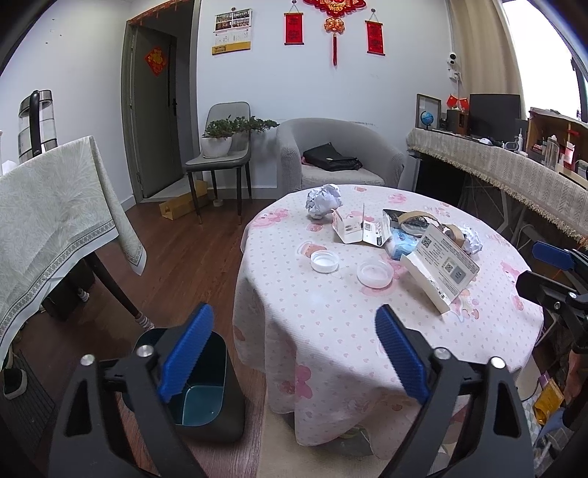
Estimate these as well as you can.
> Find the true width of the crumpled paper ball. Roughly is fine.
About 4 cm across.
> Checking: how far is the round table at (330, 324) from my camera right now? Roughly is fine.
It's about 18 cm away.
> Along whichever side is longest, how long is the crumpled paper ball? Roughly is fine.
Best guess, 6 cm.
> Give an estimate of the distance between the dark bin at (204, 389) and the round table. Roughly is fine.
Close to 61 cm.
